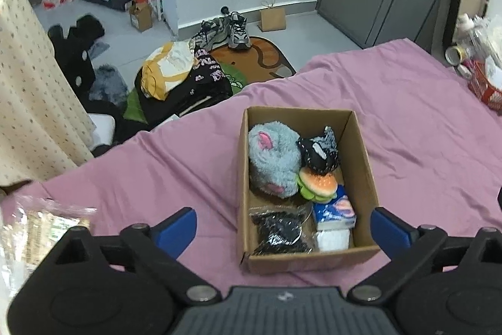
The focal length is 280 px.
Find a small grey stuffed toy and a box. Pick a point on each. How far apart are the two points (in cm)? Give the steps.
Small grey stuffed toy: at (275, 159), depth: about 35.2 cm
Box: at (140, 12), depth: about 120.7 cm
Difference in the image plane: about 101.0 cm
Depth difference = 120.7 - 35.2 = 85.5 cm
Distance = sqrt(difference in the image plane^2 + depth difference^2) = sqrt(101.0^2 + 85.5^2) = 132.3 cm
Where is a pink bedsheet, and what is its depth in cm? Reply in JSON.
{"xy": [442, 154], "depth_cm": 49.1}
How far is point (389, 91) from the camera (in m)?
0.572
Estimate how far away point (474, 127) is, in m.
0.554
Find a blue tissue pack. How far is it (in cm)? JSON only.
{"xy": [332, 216], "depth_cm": 34.2}
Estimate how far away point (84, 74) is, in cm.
93.1
